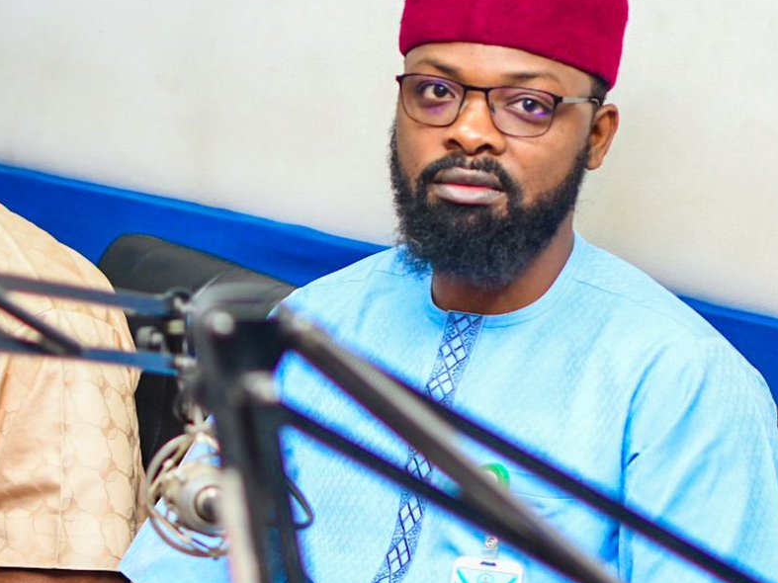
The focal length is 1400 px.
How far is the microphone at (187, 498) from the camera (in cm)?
76.2
